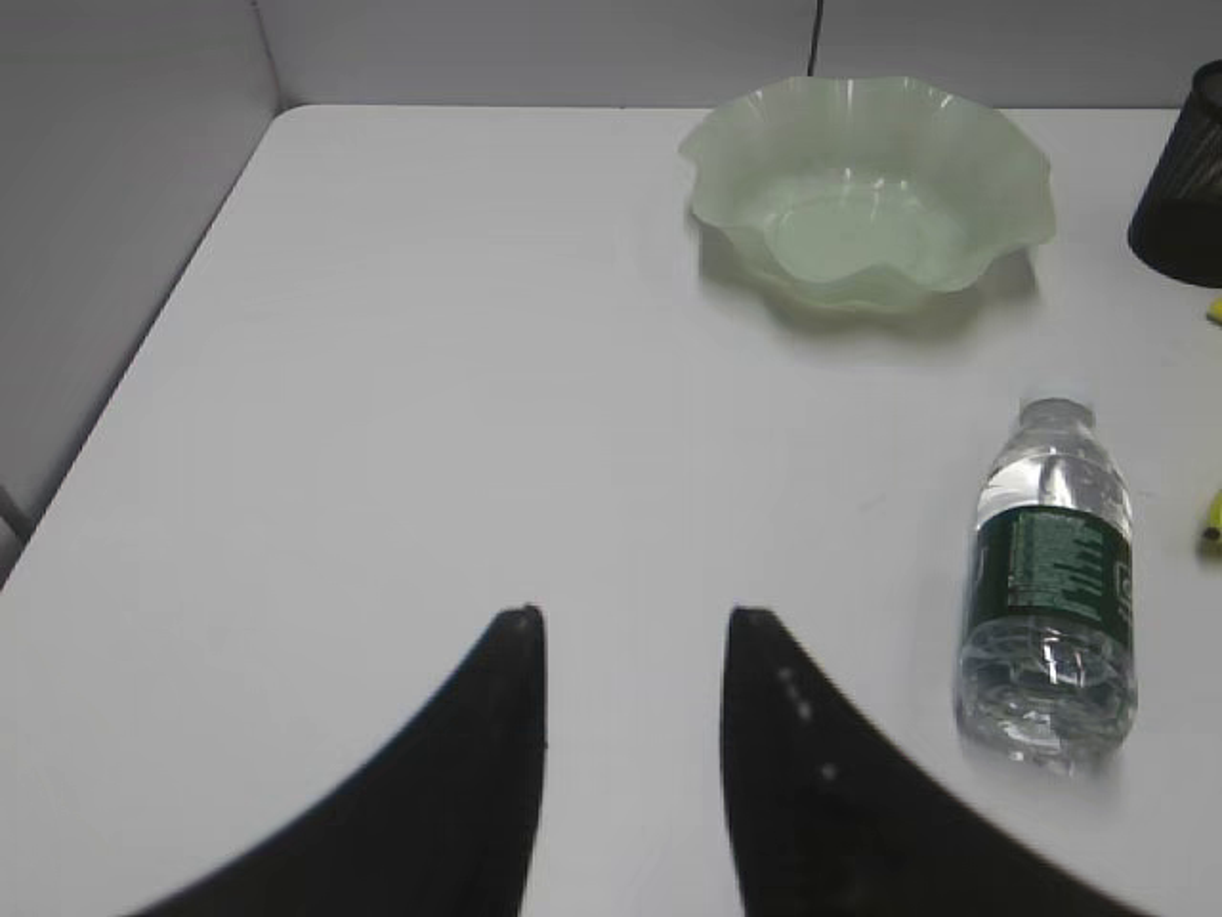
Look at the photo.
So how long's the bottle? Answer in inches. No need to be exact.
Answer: around 6 inches
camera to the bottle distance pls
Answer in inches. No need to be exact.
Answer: around 14 inches
